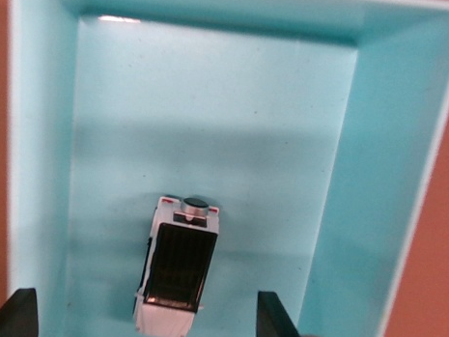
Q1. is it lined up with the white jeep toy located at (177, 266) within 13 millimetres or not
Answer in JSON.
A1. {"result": false}

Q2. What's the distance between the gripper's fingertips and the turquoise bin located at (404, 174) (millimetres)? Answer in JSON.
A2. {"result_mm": 173}

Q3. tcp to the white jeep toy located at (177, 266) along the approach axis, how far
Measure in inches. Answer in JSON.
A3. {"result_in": 4}

